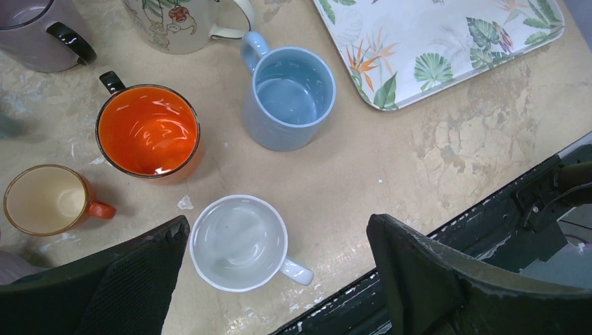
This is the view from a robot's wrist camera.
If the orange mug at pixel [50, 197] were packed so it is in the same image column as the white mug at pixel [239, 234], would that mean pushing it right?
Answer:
yes
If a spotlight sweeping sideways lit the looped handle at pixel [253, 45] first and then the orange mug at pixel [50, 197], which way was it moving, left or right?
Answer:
left
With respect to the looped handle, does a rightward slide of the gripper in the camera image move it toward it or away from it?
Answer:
away from it
